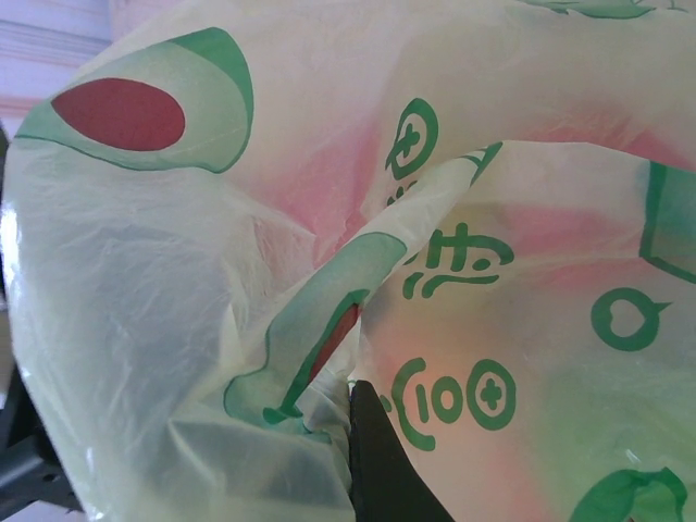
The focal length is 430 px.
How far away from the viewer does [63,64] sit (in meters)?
0.654
